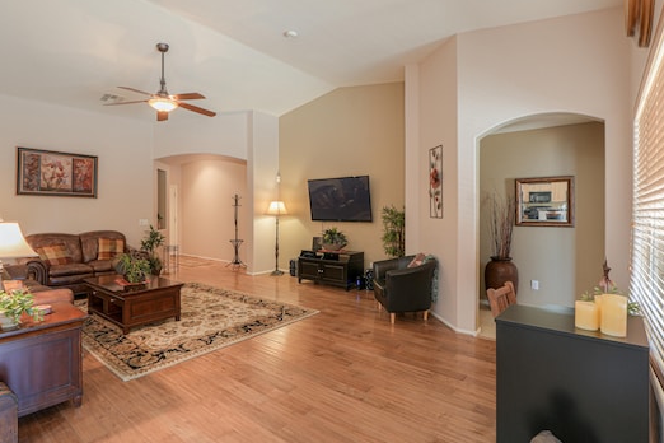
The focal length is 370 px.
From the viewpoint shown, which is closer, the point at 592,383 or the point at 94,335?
the point at 592,383

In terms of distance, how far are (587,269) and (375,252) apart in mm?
3046

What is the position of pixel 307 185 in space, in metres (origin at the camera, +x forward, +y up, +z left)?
(7.47, 0.74, 0.52)

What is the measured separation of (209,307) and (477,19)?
478 centimetres

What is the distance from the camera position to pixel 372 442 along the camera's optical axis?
2.39m

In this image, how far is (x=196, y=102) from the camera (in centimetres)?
662

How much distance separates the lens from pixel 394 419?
2.63 metres

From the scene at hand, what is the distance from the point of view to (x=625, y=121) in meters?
3.48

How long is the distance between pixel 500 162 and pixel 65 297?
214 inches

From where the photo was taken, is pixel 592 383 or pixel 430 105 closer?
pixel 592 383

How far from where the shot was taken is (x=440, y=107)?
471 centimetres

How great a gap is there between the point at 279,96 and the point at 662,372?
6479 mm

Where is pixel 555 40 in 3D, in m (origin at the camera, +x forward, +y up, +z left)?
(3.81, 1.83, -2.23)

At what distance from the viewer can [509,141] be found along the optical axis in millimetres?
5244

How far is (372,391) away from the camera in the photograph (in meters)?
3.00

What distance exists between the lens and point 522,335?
1632mm

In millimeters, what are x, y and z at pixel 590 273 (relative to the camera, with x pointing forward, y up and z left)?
(4856, -627, -3195)

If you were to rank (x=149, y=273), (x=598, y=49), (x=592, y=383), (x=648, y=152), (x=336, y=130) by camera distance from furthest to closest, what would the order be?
1. (x=336, y=130)
2. (x=149, y=273)
3. (x=598, y=49)
4. (x=648, y=152)
5. (x=592, y=383)

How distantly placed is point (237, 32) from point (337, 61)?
155cm

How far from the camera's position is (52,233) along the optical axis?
20.1 feet

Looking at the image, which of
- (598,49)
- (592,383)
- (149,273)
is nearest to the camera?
(592,383)

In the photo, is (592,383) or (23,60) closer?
(592,383)

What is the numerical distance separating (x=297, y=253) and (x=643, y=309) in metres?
6.00
